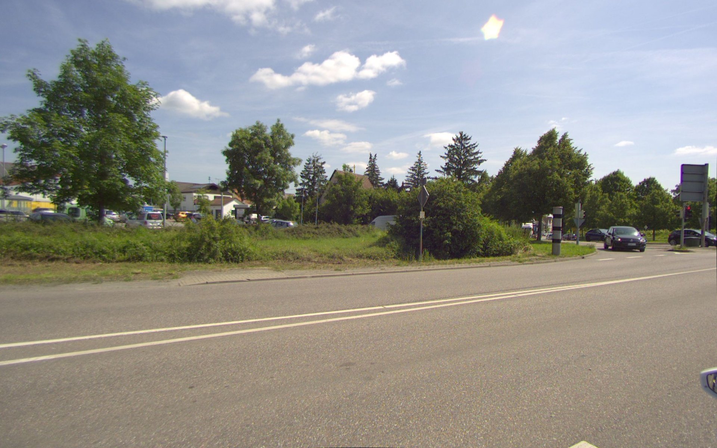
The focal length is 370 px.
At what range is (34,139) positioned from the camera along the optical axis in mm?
16397

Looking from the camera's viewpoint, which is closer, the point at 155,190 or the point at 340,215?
the point at 155,190

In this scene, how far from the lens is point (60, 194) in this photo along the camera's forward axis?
17816mm

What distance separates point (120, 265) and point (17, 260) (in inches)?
122

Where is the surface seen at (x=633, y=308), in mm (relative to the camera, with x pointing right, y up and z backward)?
(5020, -1448, -6768)

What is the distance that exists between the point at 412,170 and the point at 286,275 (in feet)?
207

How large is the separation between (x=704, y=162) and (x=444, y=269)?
3014cm

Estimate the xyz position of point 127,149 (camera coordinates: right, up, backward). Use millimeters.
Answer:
(-12579, 3979, -19822)

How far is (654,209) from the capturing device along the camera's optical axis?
61209 millimetres

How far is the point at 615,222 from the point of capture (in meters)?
67.1

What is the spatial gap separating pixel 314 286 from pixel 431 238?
12.6 metres

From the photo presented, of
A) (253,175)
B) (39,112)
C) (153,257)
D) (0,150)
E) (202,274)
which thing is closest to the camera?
(202,274)

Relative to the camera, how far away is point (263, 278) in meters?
9.33

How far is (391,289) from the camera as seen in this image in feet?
27.4

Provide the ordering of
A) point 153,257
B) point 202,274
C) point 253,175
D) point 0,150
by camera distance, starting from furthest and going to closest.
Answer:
point 0,150, point 253,175, point 153,257, point 202,274

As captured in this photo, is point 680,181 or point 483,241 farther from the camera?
point 680,181

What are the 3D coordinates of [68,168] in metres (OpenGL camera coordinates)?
(-13.24, 2.51, -16.65)

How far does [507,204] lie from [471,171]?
3231 centimetres

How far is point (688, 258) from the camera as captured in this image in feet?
57.5

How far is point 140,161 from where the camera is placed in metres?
17.8

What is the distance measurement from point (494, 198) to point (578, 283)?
3004 centimetres

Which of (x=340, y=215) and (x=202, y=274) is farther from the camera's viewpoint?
(x=340, y=215)

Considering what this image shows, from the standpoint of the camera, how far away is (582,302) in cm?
726
